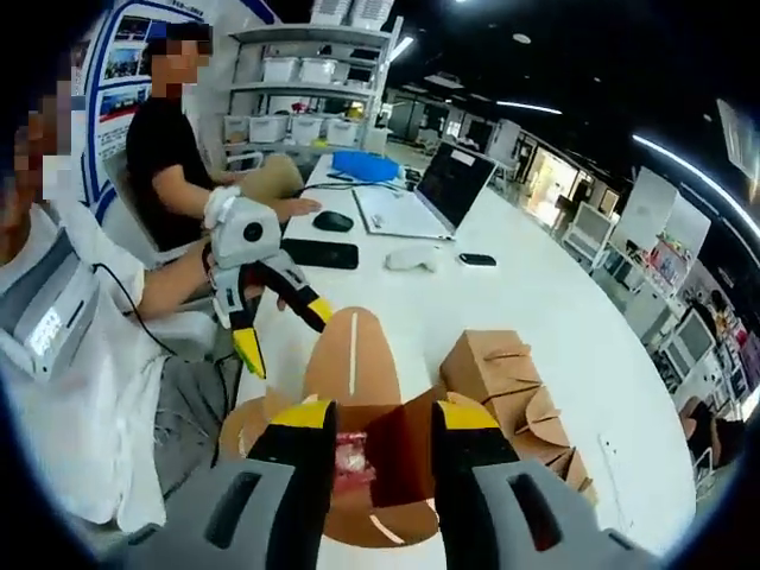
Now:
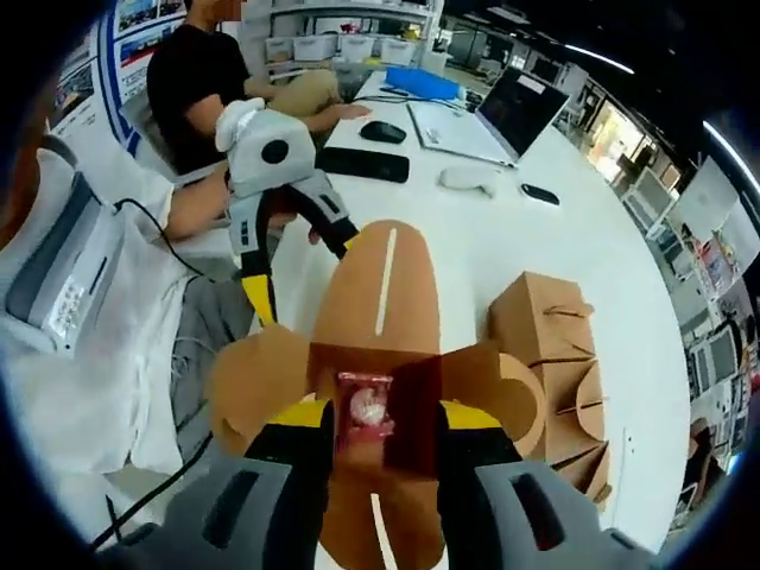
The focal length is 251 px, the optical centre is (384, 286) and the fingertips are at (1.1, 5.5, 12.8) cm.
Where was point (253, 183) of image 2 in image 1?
[234, 257]
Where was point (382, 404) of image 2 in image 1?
[362, 454]
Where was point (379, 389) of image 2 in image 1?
[357, 443]
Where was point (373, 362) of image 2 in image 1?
[349, 419]
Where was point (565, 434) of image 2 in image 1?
[528, 449]
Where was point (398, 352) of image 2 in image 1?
[369, 406]
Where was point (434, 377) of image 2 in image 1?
[400, 422]
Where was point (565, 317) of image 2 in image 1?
[506, 359]
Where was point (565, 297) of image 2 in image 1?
[504, 343]
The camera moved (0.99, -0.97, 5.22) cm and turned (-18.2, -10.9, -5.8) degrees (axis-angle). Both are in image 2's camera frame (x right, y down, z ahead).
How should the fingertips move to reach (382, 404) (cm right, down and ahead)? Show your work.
Same point in image 1: (362, 454)
Lens distortion: too large to triangulate
Estimated depth ≈ 20.5 cm
Right of the camera ≈ -0.1 cm
Down from the camera ≈ 10.4 cm
Offset = (right, down, depth) - fingertips = (-0.1, 10.4, 20.5) - (1.1, 5.5, 12.8) = (-1.2, 4.9, 7.7) cm
Between the fingers? no
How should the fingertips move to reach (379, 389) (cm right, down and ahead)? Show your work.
Same point in image 1: (357, 443)
Lens distortion: too large to triangulate
Estimated depth ≈ 21.9 cm
Right of the camera ≈ -0.4 cm
Down from the camera ≈ 9.6 cm
Offset = (right, down, depth) - fingertips = (-0.4, 9.6, 21.9) - (1.1, 5.5, 12.8) = (-1.5, 4.1, 9.1) cm
Between the fingers? no
